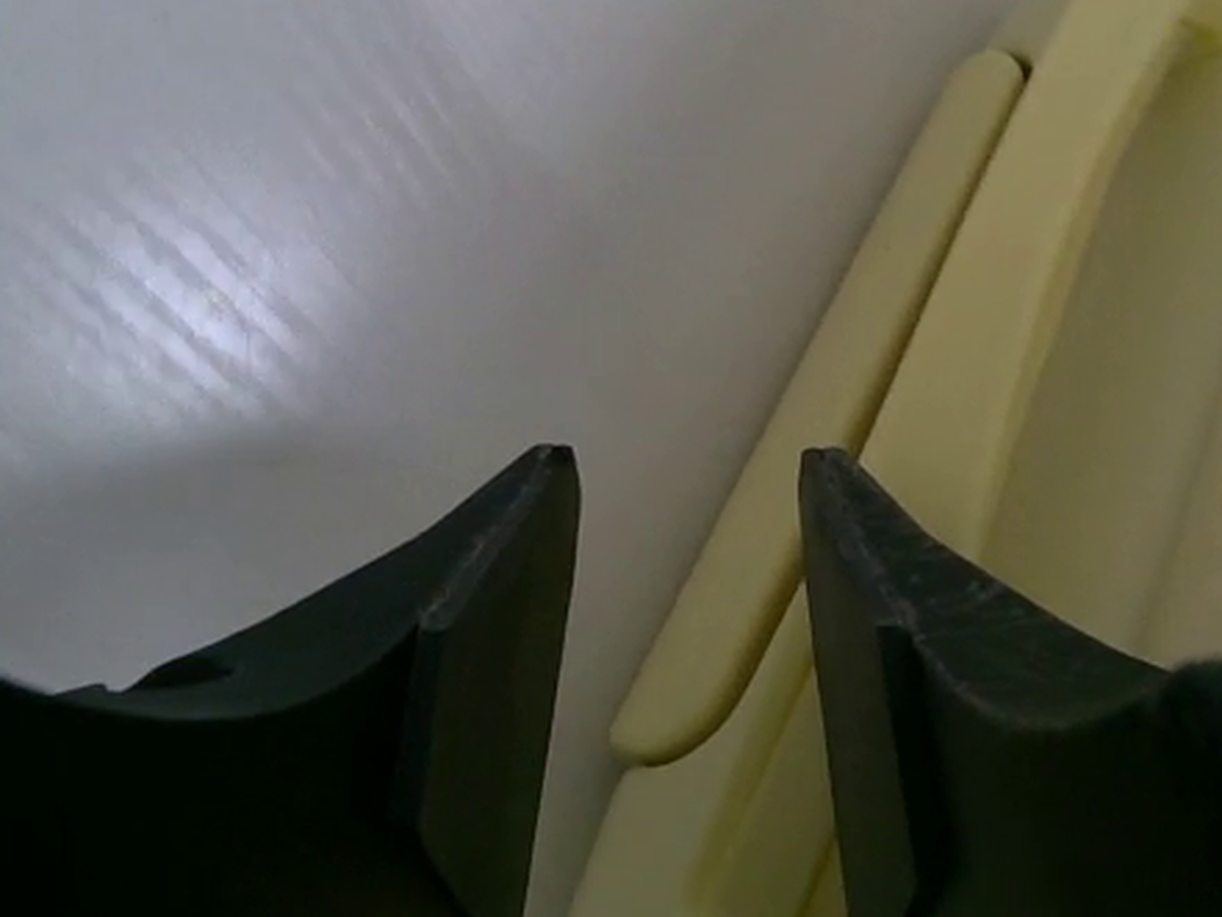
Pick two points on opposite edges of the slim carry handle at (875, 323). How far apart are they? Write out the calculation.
True span ~ 15.3 cm
Opposite edges: (648, 766), (1012, 59)
Span in pixels = sqrt((1012 - 648)**2 + (766 - 59)**2) = 795 px
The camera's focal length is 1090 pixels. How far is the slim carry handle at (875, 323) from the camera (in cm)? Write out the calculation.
Depth = focal length * true span / span in pixels = 1090 * 15.3 / 795 = 21.0 cm
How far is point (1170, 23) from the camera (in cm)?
18.3
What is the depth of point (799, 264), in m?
0.242
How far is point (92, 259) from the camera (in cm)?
13.9
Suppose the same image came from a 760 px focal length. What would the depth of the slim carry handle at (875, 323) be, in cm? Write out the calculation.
Depth = focal length * true span / span in pixels = 760 * 15.3 / 795 = 14.6 cm
